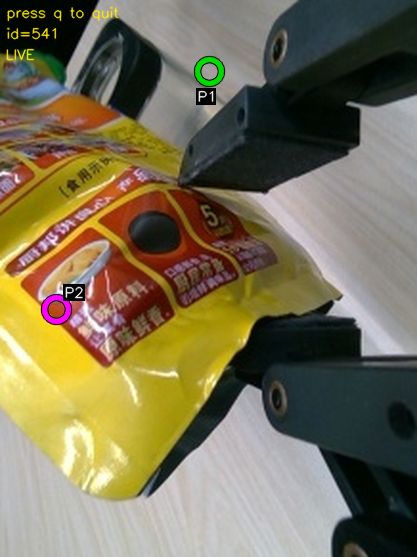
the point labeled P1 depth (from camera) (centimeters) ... 30.8
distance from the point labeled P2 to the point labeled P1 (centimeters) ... 27.6
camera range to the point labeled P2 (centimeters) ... 8.6
